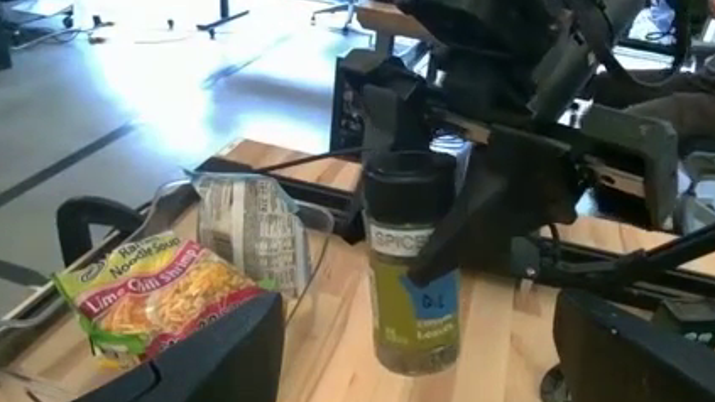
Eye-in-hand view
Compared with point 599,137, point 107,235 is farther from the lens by 39.4 cm.
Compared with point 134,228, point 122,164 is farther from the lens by 196.1 cm.
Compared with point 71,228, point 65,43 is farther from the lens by 334.1 cm.
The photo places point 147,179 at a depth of 244.2 cm.
